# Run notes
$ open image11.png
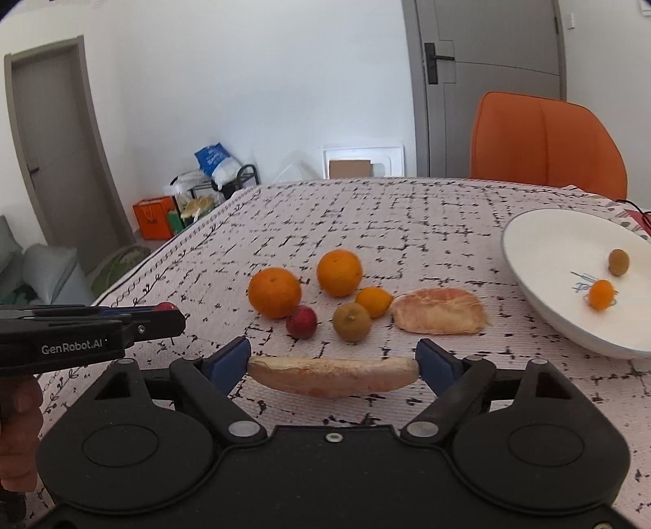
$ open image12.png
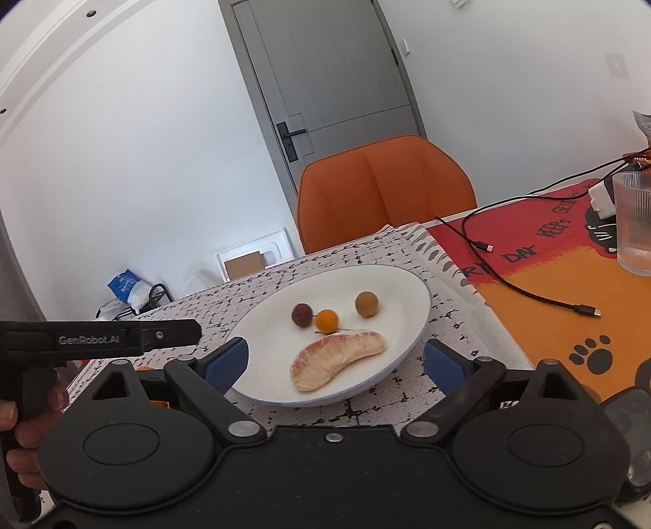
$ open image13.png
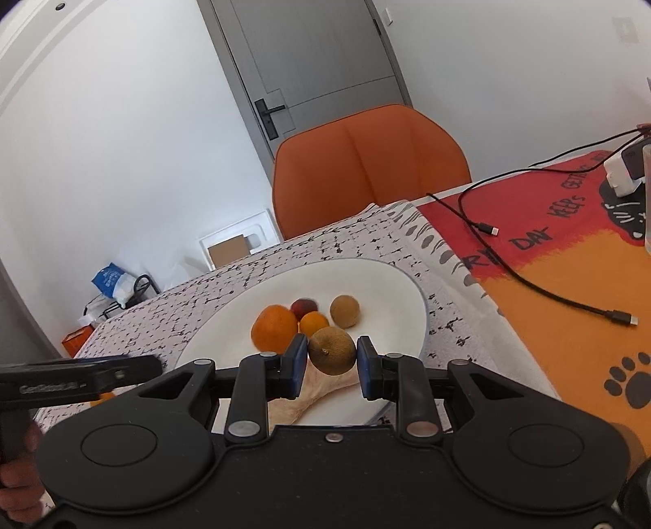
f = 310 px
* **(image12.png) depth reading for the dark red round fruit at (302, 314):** 32.3 cm
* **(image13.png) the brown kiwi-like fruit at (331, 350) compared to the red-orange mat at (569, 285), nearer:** the brown kiwi-like fruit
